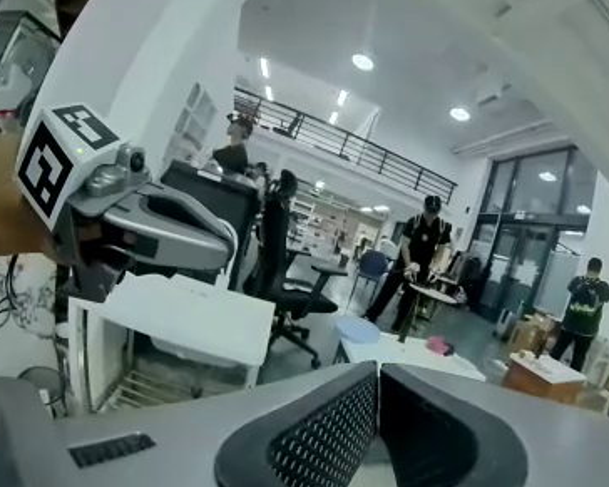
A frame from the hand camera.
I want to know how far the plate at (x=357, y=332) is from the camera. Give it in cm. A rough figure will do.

Its depth is about 121 cm.

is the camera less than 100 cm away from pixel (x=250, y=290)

no

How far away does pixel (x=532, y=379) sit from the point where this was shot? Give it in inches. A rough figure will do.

Its depth is about 45 in.

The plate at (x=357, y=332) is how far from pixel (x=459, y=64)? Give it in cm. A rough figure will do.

Roughly 607 cm in a straight line.

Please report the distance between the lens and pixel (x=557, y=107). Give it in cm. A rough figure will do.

Looks like 109 cm.

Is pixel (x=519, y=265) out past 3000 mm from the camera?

yes

